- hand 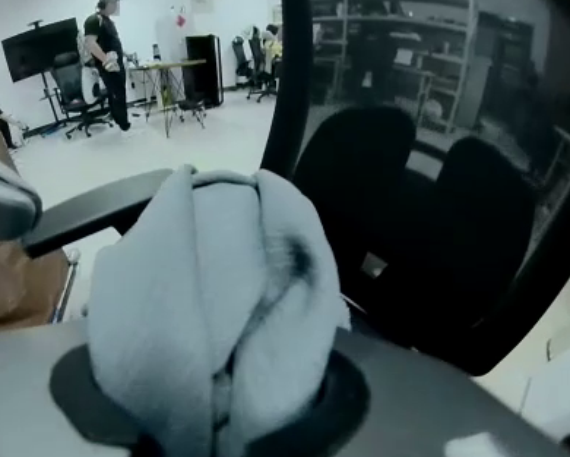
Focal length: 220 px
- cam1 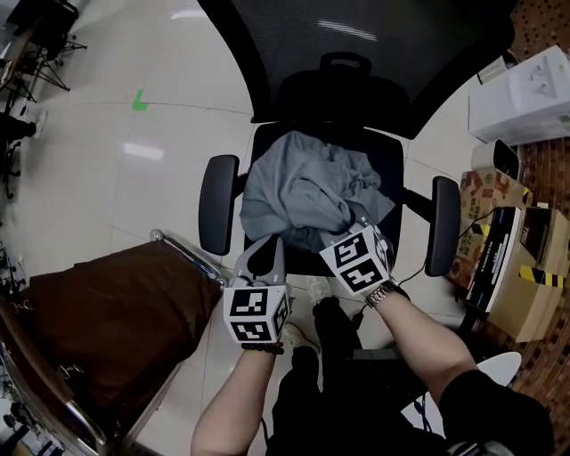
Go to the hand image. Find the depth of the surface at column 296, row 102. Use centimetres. Looks like 28.7 centimeters.
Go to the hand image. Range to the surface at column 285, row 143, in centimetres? Its depth is about 31.3 centimeters.
